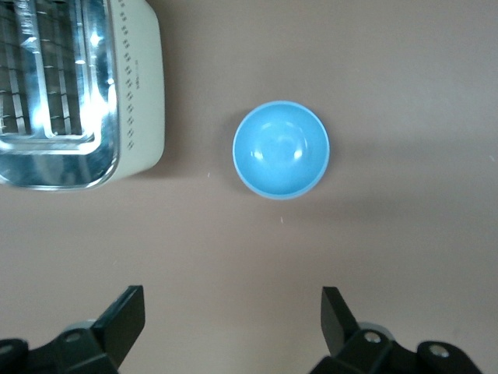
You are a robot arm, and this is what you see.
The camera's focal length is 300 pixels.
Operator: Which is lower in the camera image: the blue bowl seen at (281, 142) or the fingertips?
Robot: the fingertips
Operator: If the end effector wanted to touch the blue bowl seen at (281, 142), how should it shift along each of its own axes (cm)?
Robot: right: 5.4 cm, up: 10.8 cm, forward: 29.8 cm
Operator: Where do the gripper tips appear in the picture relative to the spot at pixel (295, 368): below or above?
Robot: above
